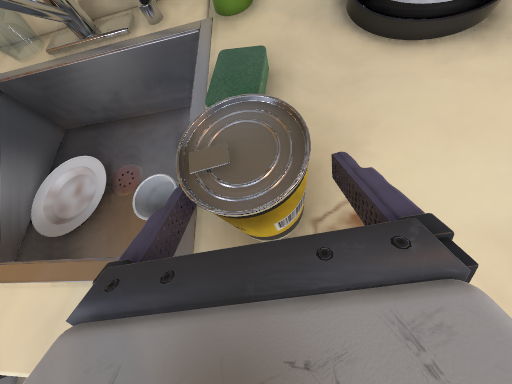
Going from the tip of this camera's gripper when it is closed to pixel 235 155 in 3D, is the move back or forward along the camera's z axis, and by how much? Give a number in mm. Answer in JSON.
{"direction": "back", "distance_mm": 43}

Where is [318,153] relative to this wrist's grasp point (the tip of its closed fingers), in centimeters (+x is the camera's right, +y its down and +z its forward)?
(6.7, -3.4, 6.4)

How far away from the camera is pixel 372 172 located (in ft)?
0.351

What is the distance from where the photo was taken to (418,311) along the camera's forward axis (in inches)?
1.57

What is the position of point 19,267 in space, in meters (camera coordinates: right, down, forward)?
(-0.288, 0.092, 0.239)

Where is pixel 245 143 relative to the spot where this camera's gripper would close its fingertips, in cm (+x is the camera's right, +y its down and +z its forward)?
(-0.8, -1.9, -4.2)

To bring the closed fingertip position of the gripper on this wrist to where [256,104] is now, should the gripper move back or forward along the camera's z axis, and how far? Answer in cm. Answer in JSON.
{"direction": "back", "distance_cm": 3.3}

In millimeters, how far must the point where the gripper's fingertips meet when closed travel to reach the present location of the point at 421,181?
158

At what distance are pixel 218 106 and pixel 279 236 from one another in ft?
0.389

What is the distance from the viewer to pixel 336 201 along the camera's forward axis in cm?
19.4

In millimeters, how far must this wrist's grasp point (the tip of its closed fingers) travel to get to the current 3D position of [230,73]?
168

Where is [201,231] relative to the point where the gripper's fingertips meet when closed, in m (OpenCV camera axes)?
(-0.061, 0.051, 0.059)

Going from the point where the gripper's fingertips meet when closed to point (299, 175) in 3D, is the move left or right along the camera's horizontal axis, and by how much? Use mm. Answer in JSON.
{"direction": "right", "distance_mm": 19}

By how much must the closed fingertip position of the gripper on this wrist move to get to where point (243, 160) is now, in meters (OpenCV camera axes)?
(-0.009, -0.009, -0.045)

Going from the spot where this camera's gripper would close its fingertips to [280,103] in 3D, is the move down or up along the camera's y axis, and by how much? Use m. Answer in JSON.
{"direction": "up", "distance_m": 0.042}

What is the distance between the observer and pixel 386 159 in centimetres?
19.9

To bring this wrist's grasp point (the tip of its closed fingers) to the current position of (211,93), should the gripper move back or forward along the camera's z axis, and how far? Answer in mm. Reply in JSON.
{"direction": "forward", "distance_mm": 84}

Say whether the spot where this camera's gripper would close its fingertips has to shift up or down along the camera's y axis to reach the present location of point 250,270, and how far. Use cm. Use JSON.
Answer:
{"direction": "down", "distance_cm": 3.2}

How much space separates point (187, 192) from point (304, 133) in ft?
0.227

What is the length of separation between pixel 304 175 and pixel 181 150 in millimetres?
72
